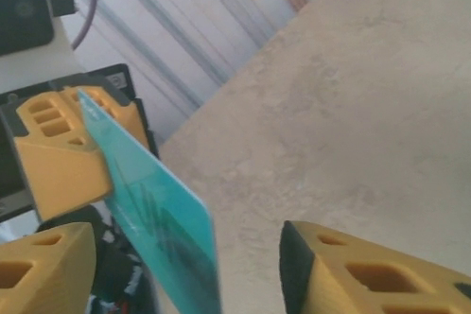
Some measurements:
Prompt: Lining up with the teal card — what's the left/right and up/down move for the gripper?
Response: Left 0.7 centimetres / up 0.3 centimetres

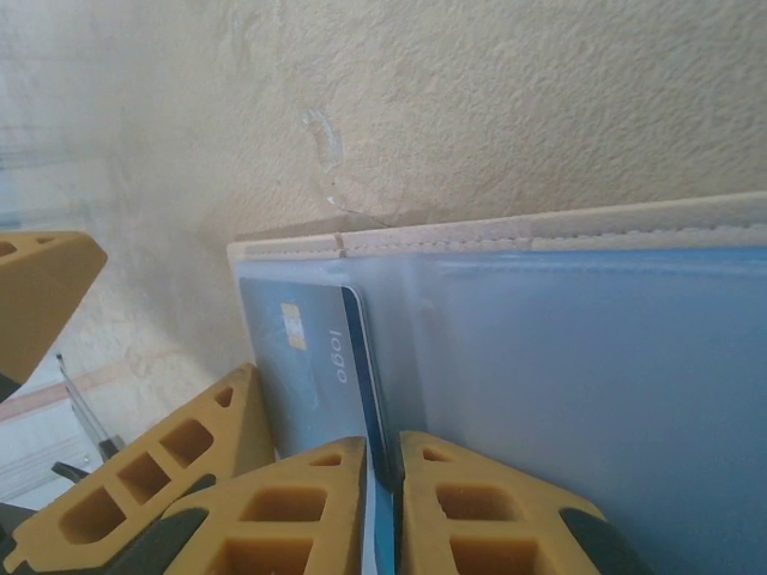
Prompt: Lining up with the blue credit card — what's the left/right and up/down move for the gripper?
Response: Left 1.9 centimetres / up 1.2 centimetres

